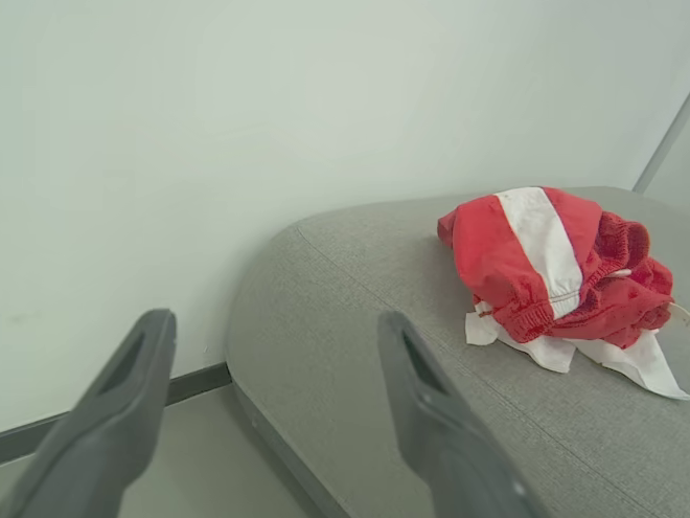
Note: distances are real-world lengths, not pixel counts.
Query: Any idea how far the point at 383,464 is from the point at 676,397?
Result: 25.5 cm
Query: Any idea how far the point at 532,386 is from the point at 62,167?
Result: 45.2 cm
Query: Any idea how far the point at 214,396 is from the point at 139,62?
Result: 48.6 cm
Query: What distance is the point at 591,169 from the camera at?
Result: 135.9 cm
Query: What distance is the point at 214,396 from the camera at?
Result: 74.1 cm
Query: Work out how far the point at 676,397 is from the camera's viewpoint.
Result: 45.4 cm
